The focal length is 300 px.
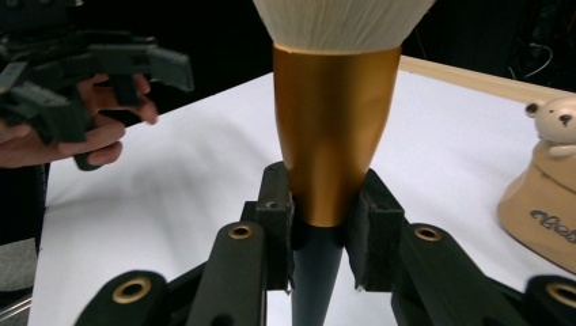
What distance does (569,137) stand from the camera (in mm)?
149

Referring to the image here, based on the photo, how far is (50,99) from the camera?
5.89 inches

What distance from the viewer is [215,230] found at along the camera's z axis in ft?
0.86

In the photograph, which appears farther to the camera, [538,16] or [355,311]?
[538,16]

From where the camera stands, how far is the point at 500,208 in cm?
20.6

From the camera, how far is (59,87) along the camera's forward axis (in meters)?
0.21

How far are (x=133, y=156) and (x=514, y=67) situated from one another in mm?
1501

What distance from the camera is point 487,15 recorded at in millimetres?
1143

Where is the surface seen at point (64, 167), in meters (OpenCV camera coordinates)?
(-0.300, 0.007, 0.394)

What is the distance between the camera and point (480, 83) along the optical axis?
1.392 ft

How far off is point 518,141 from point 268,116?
28.4 cm

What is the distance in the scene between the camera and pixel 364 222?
0.241 ft

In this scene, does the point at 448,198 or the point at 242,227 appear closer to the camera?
the point at 242,227

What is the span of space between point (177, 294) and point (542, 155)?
0.663 feet

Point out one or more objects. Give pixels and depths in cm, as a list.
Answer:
- brush (332, 136): 6.4 cm

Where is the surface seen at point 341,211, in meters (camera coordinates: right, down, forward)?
(0.015, 0.013, 0.080)

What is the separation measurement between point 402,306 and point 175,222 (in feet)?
0.82

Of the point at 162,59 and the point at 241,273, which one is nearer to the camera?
the point at 241,273
